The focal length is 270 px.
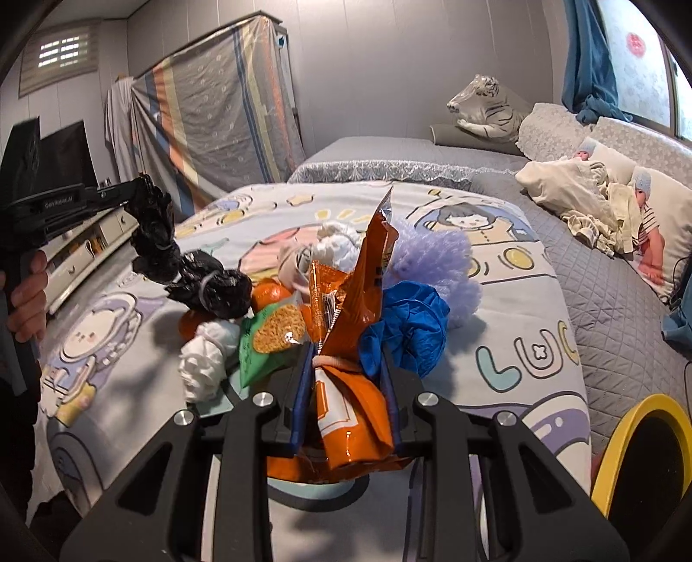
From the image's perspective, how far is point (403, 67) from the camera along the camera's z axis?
1.558 metres

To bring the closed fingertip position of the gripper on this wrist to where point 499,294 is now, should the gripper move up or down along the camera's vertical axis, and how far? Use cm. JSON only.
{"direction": "up", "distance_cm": 2.3}

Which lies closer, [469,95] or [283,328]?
[283,328]

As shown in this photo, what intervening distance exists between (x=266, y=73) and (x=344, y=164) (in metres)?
0.977

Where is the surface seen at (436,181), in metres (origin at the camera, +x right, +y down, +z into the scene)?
(0.445, -0.487, 1.189)

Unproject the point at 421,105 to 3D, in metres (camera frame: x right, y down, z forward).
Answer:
(0.602, -1.408, 1.735)

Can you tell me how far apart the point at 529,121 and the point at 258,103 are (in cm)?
196.4

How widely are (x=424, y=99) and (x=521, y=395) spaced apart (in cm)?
223.2

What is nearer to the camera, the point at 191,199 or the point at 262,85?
the point at 262,85

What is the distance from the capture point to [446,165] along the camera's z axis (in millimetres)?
1183

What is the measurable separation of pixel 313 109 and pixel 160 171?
1.511 m

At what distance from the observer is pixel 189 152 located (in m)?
1.748

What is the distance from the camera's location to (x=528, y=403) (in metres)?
0.146

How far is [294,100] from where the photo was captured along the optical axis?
6.110 feet

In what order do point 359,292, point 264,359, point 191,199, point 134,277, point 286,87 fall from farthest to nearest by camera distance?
point 191,199 → point 286,87 → point 134,277 → point 264,359 → point 359,292

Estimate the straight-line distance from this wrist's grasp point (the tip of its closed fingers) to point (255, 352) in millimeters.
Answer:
88

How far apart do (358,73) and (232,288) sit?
7.286 feet

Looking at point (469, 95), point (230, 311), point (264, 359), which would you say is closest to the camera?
point (264, 359)

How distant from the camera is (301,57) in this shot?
160.7 cm

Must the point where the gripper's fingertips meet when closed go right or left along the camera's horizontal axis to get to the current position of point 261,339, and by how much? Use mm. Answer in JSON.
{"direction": "left", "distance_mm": 65}

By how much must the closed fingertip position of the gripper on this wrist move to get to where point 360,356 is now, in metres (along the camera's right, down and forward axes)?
(0.005, -0.005, -0.023)

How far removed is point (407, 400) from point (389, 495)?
97 mm

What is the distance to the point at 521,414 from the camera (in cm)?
14.1

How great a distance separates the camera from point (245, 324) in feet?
0.729

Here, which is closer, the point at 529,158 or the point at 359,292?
the point at 359,292

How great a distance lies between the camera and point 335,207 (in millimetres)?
456

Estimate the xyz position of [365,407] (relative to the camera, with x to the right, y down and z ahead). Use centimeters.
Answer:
(0.7, 4.3, 8.2)
